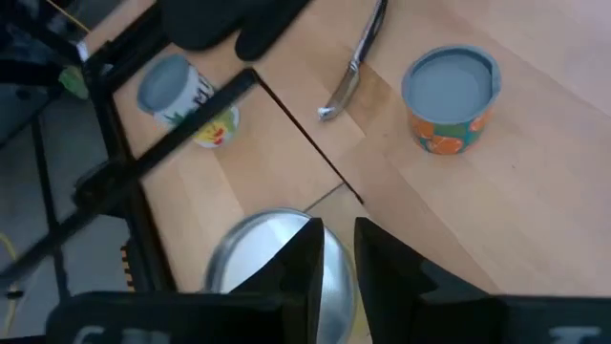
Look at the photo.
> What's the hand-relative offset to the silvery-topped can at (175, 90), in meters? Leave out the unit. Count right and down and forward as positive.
[-0.134, -0.032, 0.198]
